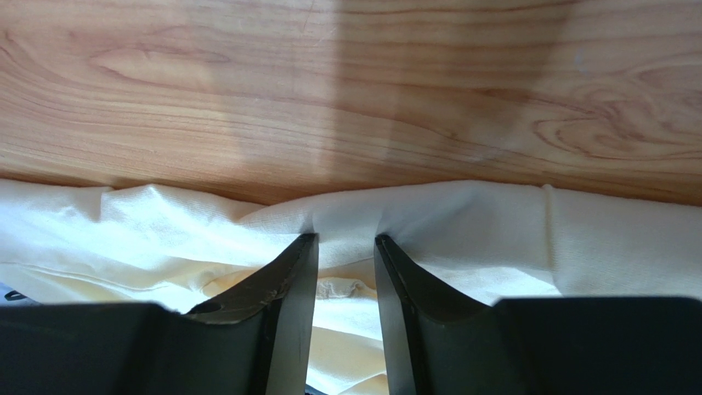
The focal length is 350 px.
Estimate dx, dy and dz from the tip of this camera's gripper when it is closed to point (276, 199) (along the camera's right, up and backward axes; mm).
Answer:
(-28, 16, 2)

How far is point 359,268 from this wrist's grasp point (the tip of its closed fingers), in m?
0.017

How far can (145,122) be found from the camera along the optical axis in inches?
4.91

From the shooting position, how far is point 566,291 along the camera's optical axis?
0.378 ft

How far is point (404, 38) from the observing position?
76 millimetres

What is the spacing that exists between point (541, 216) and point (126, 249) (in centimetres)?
20.6

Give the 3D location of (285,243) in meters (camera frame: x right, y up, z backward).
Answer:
(-0.026, -0.020, -0.149)

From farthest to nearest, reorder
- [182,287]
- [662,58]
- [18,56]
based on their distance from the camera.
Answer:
[182,287] → [18,56] → [662,58]

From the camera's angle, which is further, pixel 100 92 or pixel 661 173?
pixel 100 92

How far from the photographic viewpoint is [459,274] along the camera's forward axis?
133mm

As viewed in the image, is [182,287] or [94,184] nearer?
[94,184]

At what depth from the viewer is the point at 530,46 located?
7.1 centimetres

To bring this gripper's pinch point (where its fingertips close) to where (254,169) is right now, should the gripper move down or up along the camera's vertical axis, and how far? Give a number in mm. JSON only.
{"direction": "up", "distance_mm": 27}

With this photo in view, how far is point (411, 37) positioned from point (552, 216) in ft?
0.221

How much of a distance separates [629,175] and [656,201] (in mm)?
13

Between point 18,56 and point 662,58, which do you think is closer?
point 662,58

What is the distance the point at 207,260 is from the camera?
181mm

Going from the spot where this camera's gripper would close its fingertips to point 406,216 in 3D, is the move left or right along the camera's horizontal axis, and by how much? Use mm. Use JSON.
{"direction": "right", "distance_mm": 21}

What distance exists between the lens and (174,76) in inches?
4.03

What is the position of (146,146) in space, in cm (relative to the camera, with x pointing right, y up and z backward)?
(-7.9, 2.0, -13.8)

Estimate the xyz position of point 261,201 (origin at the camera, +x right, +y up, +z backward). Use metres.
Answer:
(-0.036, -0.002, -0.152)

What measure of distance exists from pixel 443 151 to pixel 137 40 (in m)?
0.089

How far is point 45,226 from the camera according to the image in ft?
0.685

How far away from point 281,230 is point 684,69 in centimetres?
12.4

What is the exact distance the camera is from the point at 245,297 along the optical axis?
8.0cm

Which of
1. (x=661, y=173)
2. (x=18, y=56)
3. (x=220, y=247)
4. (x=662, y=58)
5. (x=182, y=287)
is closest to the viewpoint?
(x=662, y=58)

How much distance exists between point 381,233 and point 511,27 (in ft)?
0.267
